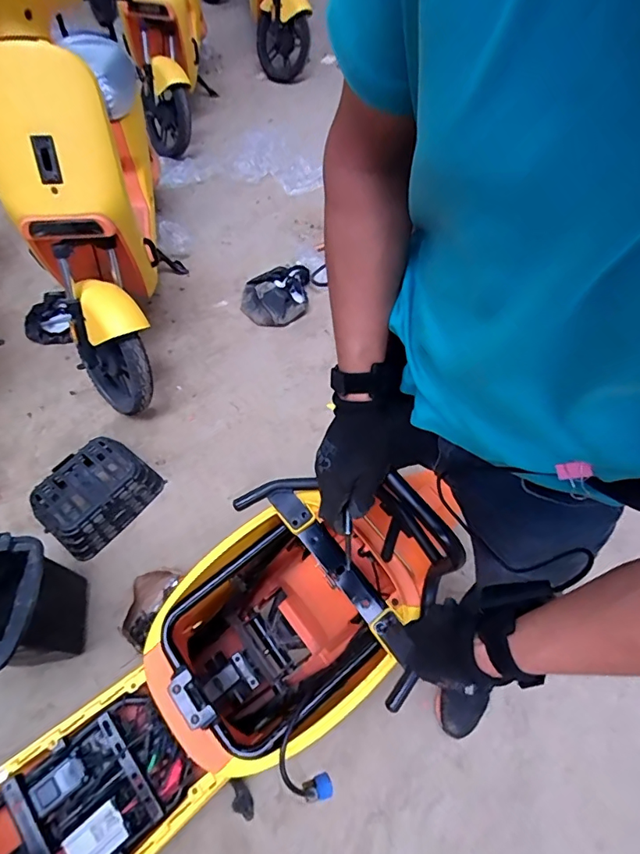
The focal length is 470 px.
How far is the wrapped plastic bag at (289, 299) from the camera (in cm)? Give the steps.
Opposite edges: (244, 287), (326, 286)
Physical size: about 31.5 cm
Apparent size = sqrt((326 - 244)^2 + (287 - 286)^2) = 82 px
Depth = focal length * physical size / apparent size = 470 * 31.5 / 82 = 180.5 cm
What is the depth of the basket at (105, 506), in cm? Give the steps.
Opposite edges: (134, 453), (52, 535)
Physical size: about 33.4 cm
Apparent size = sqrt((134 - 52)^2 + (535 - 453)^2) = 116 px
Depth = focal length * physical size / apparent size = 470 * 33.4 / 116 = 135.3 cm
